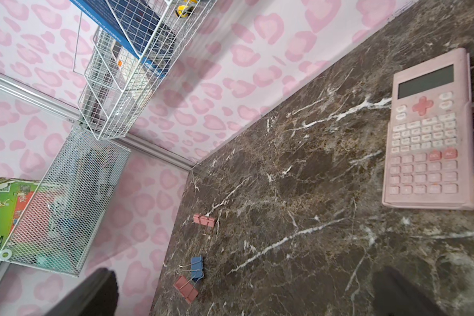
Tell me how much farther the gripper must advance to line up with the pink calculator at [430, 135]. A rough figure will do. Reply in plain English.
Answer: The axial distance from the jaws to the pink calculator at [430, 135] is 18 cm.
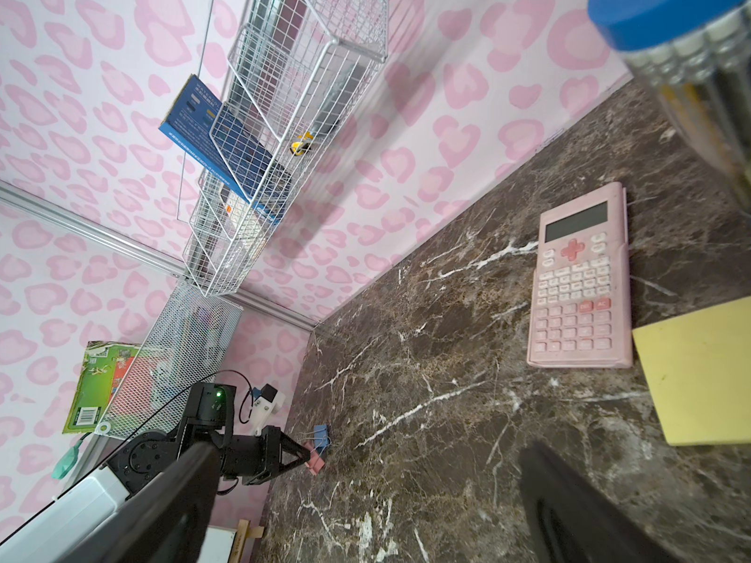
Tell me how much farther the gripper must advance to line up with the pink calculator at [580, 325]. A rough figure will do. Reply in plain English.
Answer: The axial distance from the jaws to the pink calculator at [580, 325] is 16 cm.
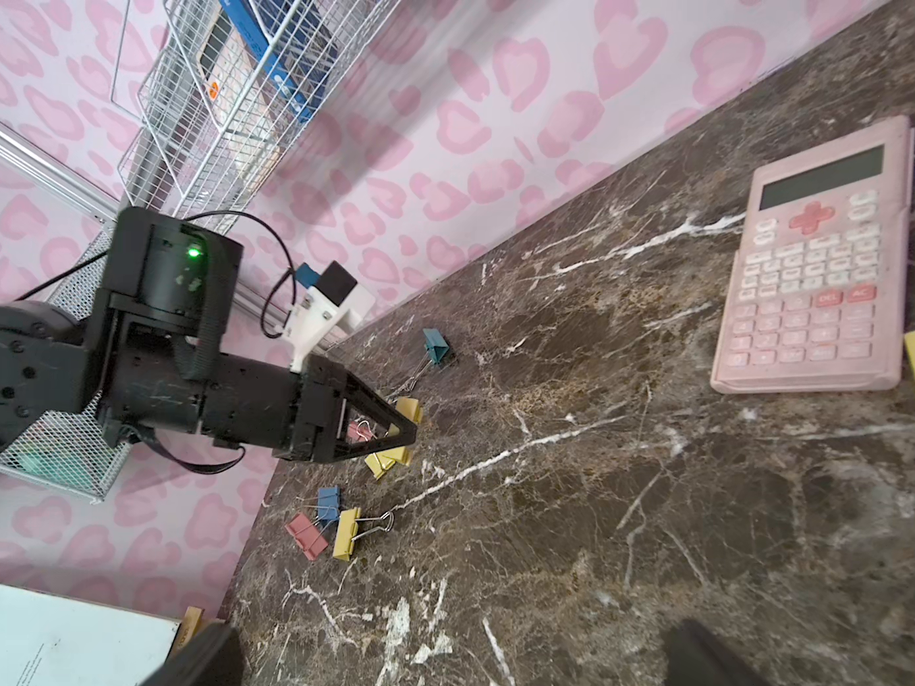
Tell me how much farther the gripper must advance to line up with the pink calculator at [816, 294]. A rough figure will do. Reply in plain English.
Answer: The axial distance from the jaws to the pink calculator at [816, 294] is 18 cm.
